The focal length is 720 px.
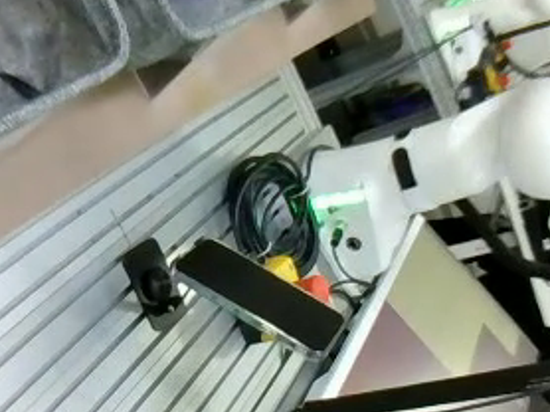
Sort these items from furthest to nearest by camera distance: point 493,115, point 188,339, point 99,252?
point 493,115 > point 188,339 > point 99,252

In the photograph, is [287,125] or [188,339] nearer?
[188,339]

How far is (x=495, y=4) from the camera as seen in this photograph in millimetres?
1899

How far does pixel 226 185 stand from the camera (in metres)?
0.88

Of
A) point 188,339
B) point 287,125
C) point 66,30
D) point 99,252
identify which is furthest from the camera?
point 287,125

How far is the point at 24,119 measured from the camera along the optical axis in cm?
32.2

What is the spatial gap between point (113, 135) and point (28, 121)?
0.18 m

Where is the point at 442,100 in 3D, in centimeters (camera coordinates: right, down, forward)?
(45.7, -29.6, 192.3)

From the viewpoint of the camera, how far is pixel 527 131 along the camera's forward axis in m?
0.81

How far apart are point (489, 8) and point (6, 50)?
174.8cm

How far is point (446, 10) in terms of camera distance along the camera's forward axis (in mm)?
1951

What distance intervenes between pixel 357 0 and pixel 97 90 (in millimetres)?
625

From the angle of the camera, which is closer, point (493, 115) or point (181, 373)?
point (181, 373)

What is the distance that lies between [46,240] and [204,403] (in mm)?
247

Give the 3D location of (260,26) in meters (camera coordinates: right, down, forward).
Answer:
(-0.014, -0.193, 0.756)

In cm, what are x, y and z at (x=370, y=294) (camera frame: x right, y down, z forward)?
(13.7, 12.3, 101.0)

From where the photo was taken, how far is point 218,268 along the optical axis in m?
0.67

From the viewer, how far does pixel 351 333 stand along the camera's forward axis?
94.0cm

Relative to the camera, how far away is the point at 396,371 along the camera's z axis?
0.95 metres

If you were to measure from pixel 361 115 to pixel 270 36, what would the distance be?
4.889ft

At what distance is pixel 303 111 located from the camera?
1.11 m

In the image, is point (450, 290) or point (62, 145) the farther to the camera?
point (450, 290)

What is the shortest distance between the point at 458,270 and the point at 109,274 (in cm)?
74.1
